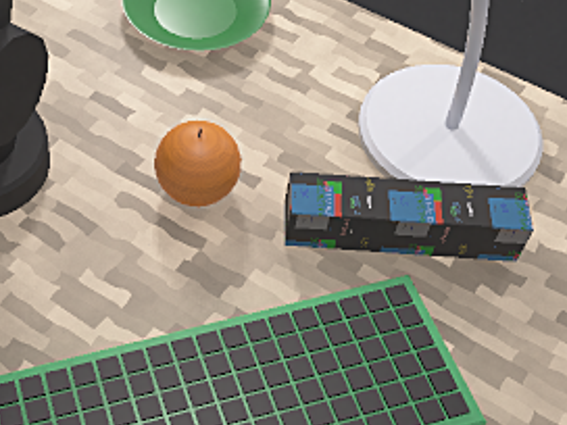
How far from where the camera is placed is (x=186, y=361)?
710mm

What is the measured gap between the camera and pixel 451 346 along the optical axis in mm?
762

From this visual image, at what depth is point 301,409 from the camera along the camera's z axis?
69.5cm

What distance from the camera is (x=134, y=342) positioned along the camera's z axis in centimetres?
71.4

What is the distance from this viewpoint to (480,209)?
31.05 inches

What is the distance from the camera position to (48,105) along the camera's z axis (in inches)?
33.95
